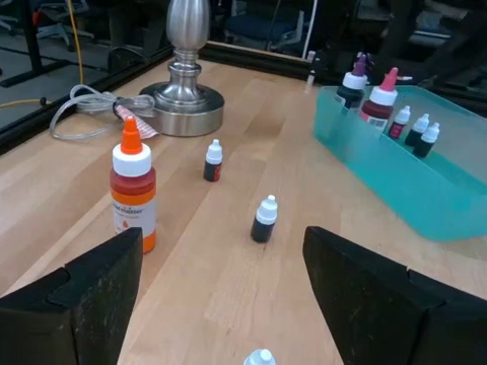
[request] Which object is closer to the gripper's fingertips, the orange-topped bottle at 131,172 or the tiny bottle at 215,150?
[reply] orange-topped bottle
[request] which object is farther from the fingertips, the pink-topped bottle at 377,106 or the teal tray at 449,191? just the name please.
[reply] pink-topped bottle
